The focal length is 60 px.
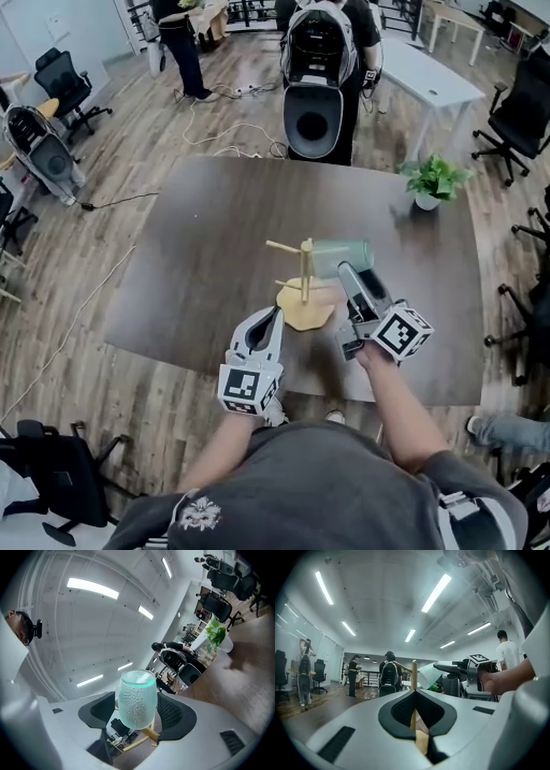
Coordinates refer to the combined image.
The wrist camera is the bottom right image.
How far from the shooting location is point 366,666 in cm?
496.7

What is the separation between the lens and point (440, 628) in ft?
10.873

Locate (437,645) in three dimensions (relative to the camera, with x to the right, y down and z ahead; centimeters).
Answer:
(206.0, -112.1, 519.1)

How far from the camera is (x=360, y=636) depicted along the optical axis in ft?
11.984

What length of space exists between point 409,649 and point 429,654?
6.115ft

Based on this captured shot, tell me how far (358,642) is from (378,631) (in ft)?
5.297

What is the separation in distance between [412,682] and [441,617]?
3247 mm

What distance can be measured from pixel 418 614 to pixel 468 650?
4144 millimetres

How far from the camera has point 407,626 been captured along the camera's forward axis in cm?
352.4

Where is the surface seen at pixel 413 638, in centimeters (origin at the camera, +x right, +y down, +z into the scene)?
(3.6, -147.4, 459.5)

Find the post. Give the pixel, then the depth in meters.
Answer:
[414, 674], 0.204 meters

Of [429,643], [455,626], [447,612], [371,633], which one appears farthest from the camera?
[429,643]

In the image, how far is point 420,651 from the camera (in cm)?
531.9

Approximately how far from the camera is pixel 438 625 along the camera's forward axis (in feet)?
10.174

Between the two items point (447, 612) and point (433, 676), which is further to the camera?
point (447, 612)

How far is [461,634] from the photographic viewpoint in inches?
133.09

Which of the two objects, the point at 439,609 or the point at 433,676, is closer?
the point at 433,676

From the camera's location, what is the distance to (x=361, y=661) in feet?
15.668
